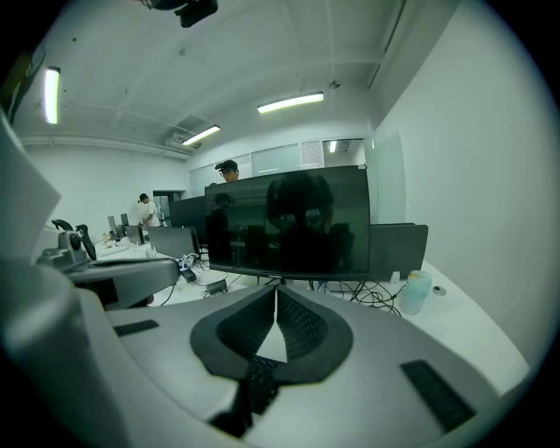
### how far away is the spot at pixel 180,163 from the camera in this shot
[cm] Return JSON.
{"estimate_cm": 336.2}

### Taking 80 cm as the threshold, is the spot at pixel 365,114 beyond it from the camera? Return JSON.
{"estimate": true}

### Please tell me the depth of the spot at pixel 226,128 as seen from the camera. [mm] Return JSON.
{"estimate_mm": 2868}

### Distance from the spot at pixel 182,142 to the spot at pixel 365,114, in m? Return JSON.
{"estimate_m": 4.181}

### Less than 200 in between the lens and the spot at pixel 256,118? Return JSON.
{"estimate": true}

